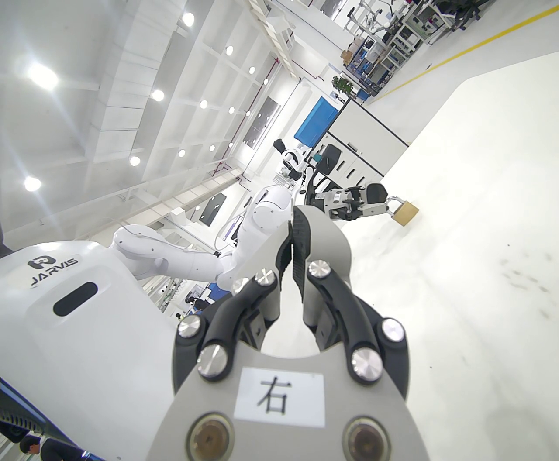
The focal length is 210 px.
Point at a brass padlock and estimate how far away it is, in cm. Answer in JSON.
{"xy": [404, 213], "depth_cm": 40.5}
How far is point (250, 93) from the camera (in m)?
5.608
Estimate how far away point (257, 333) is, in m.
0.082
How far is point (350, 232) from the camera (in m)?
0.633
